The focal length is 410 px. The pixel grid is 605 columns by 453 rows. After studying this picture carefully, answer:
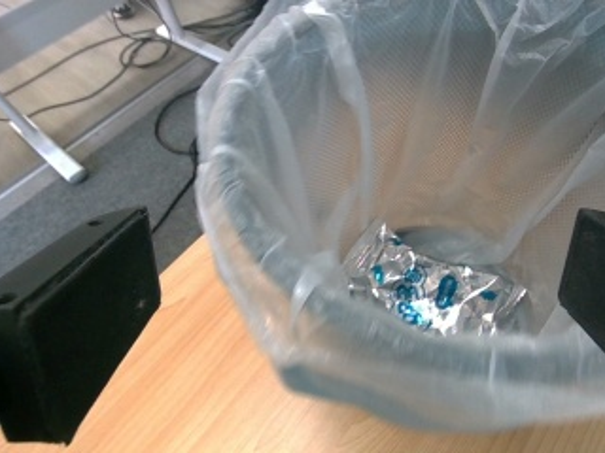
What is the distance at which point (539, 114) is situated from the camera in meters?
0.259

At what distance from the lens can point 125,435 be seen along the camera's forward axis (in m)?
0.390

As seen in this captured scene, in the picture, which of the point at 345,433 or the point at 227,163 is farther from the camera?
the point at 345,433

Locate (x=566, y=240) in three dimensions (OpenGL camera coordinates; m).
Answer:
(0.198, -0.011, -0.293)

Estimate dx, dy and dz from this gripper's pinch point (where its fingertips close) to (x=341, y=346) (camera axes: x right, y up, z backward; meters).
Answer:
(-0.006, -0.035, -0.017)

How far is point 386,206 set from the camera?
401mm

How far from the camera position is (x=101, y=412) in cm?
40.6

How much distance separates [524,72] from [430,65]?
0.195 feet

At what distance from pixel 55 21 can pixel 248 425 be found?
175.3 centimetres

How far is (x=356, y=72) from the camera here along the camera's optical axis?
0.258 m

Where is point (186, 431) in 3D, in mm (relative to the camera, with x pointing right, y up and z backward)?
(-106, -188, -383)

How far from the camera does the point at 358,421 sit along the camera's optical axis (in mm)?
362

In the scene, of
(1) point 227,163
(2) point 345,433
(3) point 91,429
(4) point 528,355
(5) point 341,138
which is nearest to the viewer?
(4) point 528,355

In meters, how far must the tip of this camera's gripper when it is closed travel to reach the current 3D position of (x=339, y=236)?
0.275

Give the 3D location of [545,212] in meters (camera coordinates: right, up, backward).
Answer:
(0.185, 0.011, -0.299)

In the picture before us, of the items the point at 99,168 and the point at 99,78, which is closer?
the point at 99,168

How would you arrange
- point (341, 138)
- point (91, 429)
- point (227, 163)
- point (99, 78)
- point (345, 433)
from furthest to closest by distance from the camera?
1. point (99, 78)
2. point (91, 429)
3. point (345, 433)
4. point (341, 138)
5. point (227, 163)

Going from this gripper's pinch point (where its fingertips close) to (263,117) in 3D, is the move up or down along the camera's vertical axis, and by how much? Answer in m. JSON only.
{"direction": "up", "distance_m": 0.059}

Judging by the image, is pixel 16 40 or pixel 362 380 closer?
pixel 362 380

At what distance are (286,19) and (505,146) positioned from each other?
0.597 feet

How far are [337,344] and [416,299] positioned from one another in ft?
0.895

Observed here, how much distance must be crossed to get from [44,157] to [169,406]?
1.481 m

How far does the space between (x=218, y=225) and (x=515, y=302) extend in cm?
30.6

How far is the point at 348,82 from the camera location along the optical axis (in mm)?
262

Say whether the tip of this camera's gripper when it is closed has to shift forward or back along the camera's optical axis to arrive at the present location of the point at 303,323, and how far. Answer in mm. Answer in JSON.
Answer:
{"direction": "forward", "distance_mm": 23}

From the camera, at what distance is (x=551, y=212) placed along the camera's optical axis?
29.5 centimetres

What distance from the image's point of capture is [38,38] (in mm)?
1559
